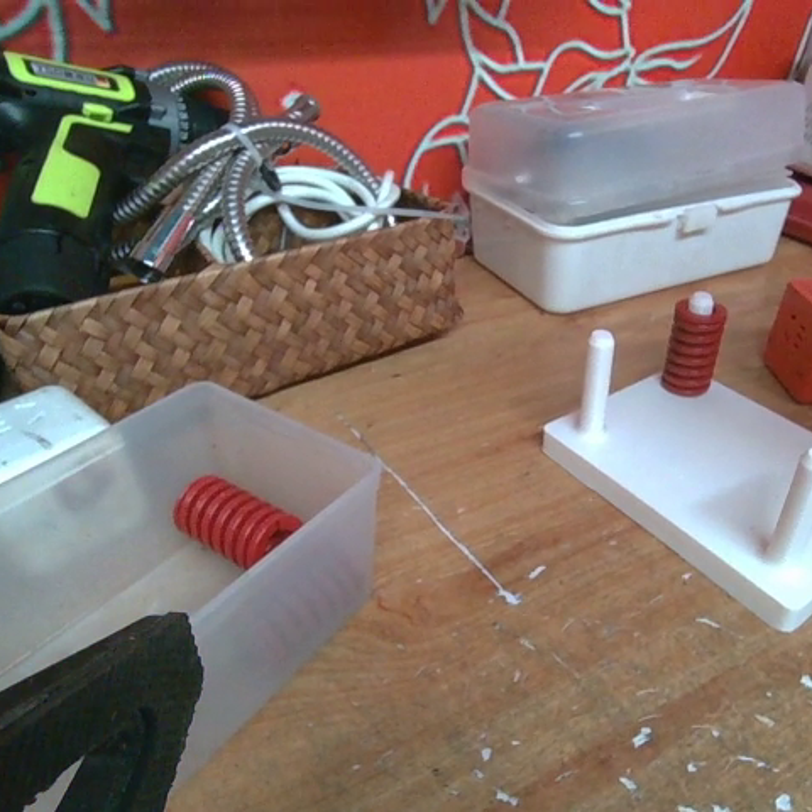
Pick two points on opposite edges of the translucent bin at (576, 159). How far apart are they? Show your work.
Real size ≈ 28.4 cm
Edges: (463, 171), (803, 133)
Size in pixels = √((803 − 463)² + (171 − 133)²) = 342 px
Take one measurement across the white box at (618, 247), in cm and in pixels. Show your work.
Real size ≈ 27.0 cm
Edges: (474, 248), (775, 246)
Size in pixels = √((775 − 474)² + (248 − 246)²) = 301 px
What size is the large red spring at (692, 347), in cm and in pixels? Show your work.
Real size ≈ 6.2 cm
Edges: (681, 395), (705, 293)
Size in pixels = √((705 − 681)² + (395 − 293)²) = 105 px
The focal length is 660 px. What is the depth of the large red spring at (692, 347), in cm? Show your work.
Distance from the camera = focal length × real size / size in pixels = 660 × 6.2 / 105 = 39.0 cm
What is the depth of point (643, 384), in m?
0.403
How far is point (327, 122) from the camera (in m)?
0.533
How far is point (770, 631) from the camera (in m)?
0.276
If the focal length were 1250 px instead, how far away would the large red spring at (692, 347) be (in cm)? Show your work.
Distance from the camera = focal length × real size / size in pixels = 1250 × 6.2 / 105 = 73.8 cm
